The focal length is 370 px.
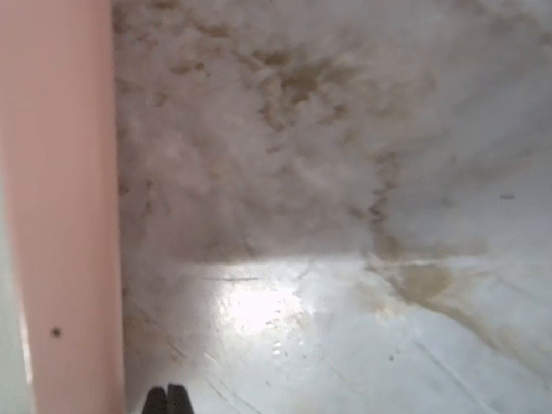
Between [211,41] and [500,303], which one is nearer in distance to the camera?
[211,41]

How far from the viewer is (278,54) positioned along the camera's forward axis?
0.099m

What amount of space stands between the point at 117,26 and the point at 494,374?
13.9 centimetres

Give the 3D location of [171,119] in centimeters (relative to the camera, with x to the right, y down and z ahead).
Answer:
(-3.0, -2.4, 10.5)

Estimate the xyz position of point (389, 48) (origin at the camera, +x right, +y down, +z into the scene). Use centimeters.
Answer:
(2.5, -3.5, 9.8)

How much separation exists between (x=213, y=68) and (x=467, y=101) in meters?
0.060

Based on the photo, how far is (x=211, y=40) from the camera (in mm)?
97

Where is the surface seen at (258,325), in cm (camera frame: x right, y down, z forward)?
(-0.7, 3.6, 12.6)

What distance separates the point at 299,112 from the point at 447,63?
0.033 metres

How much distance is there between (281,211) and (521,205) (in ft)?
0.181

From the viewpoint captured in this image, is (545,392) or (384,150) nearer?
(384,150)

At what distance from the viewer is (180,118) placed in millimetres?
104

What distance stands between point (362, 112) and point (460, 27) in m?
0.025

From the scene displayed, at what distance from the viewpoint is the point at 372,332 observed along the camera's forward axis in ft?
0.408

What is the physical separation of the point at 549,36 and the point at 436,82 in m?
0.021

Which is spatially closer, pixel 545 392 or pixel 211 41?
pixel 211 41

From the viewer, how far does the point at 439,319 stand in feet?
0.398

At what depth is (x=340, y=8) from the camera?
0.312 ft

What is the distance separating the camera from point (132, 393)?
0.141 meters

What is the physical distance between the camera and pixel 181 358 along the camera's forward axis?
133mm

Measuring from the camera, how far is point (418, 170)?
0.353ft
